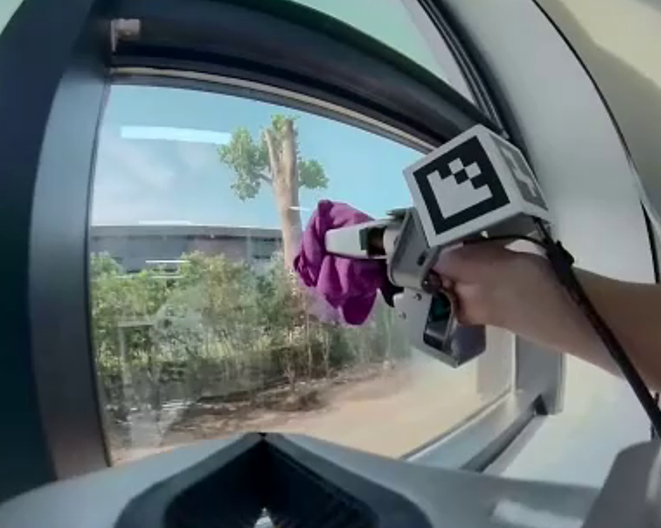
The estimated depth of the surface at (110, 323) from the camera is 21.0 centimeters.
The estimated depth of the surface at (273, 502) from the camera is 7.9 centimeters.
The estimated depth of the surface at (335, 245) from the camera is 28.4 centimeters.
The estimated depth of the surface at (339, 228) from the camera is 29.6 centimeters.
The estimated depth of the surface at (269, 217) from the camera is 36.7 centimeters.
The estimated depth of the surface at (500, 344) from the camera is 66.5 centimeters.
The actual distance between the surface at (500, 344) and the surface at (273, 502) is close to 76.8 centimeters.
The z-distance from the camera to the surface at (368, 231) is 24.9 centimeters.
